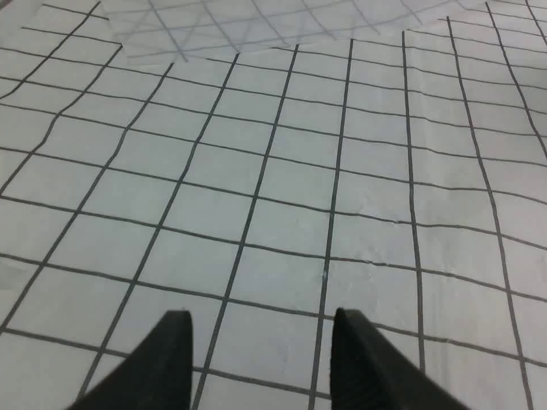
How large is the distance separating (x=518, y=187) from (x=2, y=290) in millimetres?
315

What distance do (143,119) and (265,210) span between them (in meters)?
0.114

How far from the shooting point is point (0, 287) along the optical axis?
0.778 ft

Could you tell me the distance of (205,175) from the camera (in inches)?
12.42

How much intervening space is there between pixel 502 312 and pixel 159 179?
0.660 ft

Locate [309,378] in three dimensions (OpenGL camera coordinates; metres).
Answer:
(0.016, -0.077, -0.227)

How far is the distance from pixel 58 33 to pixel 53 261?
0.244m

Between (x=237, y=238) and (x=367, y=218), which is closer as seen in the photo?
(x=237, y=238)

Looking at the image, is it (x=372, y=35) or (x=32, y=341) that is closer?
(x=32, y=341)

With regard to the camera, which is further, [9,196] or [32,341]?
[9,196]

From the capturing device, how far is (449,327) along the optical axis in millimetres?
259

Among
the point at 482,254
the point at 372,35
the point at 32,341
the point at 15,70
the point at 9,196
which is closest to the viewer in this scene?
the point at 32,341

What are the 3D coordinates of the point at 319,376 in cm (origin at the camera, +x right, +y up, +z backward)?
(2.0, -7.6, -22.9)

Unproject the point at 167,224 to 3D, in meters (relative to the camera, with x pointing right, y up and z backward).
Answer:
(-0.059, -0.011, -0.281)

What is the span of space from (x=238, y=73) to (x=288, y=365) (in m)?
0.253

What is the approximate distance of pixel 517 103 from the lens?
0.433 m

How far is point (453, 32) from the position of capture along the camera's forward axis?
0.518 meters

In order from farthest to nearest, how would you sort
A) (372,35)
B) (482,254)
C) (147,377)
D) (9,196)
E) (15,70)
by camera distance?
(372,35) > (15,70) > (482,254) > (9,196) > (147,377)

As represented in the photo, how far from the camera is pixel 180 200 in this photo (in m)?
0.297

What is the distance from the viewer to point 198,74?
400 mm

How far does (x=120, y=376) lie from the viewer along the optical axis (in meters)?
0.081

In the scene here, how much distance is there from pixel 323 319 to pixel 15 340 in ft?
0.462

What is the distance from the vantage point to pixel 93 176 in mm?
300
